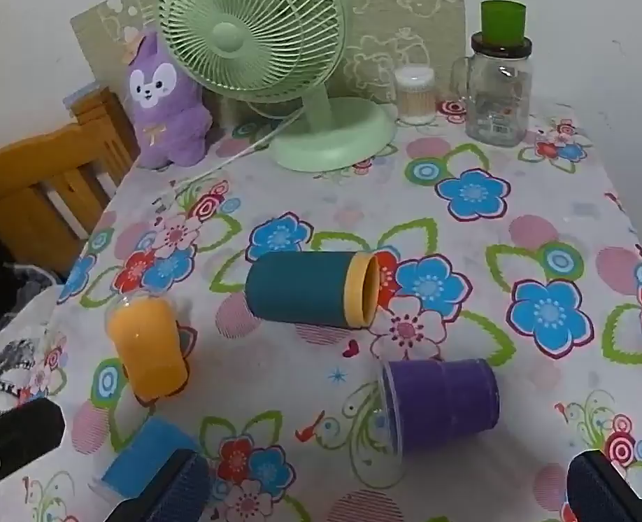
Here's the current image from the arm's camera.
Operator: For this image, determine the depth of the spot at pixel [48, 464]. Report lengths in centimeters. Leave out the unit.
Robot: 35.5
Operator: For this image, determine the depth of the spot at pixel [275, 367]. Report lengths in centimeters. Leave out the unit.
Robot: 37.1
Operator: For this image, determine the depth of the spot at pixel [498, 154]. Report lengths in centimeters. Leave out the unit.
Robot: 50.5
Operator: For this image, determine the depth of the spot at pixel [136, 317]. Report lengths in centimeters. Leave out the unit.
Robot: 36.5
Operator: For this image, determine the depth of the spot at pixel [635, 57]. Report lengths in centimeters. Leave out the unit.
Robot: 48.7
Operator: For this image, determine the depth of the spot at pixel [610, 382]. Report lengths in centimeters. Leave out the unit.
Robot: 28.4
